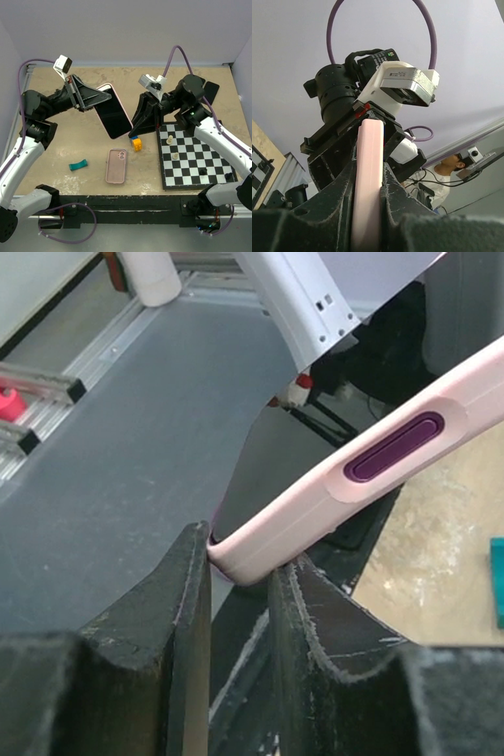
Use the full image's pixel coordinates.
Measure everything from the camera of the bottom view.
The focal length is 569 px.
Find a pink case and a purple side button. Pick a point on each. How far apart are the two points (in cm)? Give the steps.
Pink case: pixel (495, 382), depth: about 9.8 cm
Purple side button: pixel (395, 447), depth: about 10.6 cm
Gap in the image plane: about 1.9 cm
Depth gap = 10.6 - 9.8 = 0.8 cm
Straight-line distance = sqrt(gap in the image plane^2 + depth gap^2) = sqrt(1.9^2 + 0.8^2) = 2.1 cm
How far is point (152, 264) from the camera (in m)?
0.904
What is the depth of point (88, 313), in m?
2.758
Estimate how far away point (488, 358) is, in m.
0.097
